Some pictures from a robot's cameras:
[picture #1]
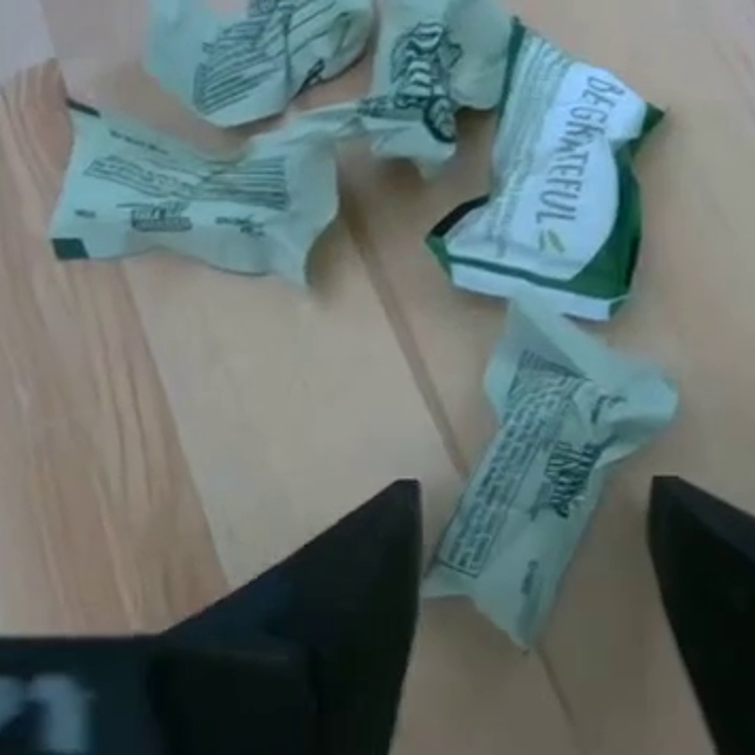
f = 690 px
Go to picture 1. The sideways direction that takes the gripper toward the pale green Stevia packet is left.
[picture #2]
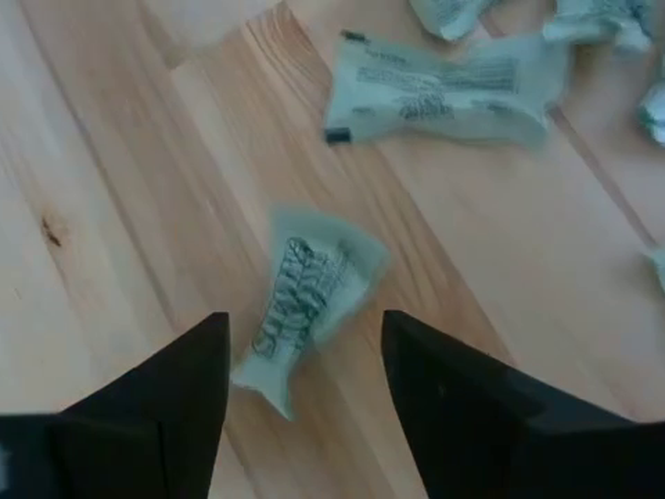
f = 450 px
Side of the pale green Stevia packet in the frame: right.
